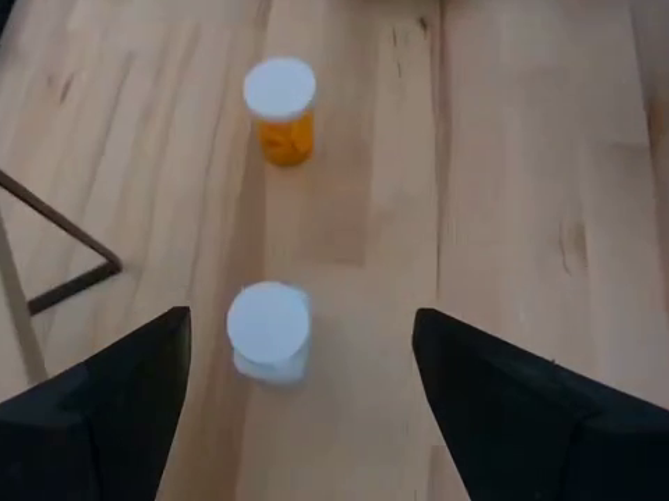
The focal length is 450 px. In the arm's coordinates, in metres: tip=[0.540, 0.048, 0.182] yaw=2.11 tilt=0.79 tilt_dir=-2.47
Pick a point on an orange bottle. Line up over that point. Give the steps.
Orange bottle: pixel (282, 82)
Spot straight below the gripper: (327, 410)
Offset right in the image ≈ -0.016 m
Offset up in the image ≈ 0.182 m
Image right, in the arm's axes = (cos(yaw), sin(yaw)) = (cos(2.11), sin(2.11)) = (-0.513, 0.858)
Image up, in the arm's axes = (-sin(yaw), cos(yaw)) = (-0.858, -0.513)
Move = offset right × image right + offset up × image up = -0.016 × (-0.513, 0.858) + 0.182 × (-0.858, -0.513) = (-0.148, -0.107) m
Target = tip + move = (0.540, 0.048) + (-0.148, -0.107) = (0.392, -0.059) m
Length of the move = √((-0.148)² + (-0.107)²) = 0.183 m
Lined up before moving (within 0.02 m)? 0.183 ≥ 0.02, so no
